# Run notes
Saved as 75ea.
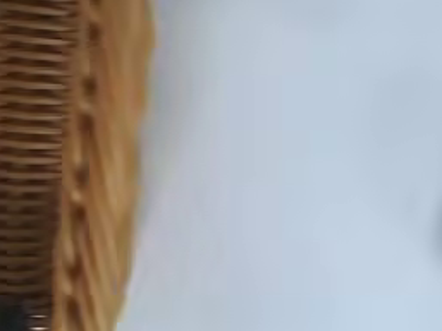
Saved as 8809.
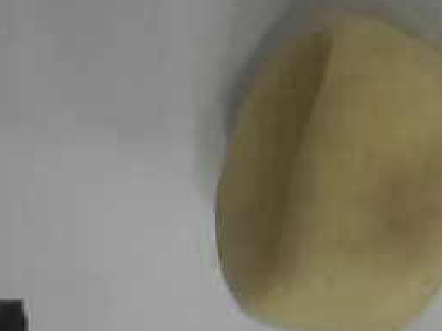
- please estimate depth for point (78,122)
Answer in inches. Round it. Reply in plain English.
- Somewhere near 8 inches.
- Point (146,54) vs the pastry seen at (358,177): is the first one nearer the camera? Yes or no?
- no
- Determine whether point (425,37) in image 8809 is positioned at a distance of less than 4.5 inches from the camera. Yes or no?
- no
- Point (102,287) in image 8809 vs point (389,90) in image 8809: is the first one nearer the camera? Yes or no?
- no
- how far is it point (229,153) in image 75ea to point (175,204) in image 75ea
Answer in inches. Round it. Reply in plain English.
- Just about 1 inch.
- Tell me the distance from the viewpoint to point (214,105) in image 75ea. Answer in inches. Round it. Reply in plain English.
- Looks like 12 inches.
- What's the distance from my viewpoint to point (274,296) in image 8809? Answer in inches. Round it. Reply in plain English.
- 6 inches or so.
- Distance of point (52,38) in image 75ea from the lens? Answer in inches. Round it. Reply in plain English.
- 12 inches, roughly.
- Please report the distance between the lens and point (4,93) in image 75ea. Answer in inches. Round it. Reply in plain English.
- That's 13 inches.
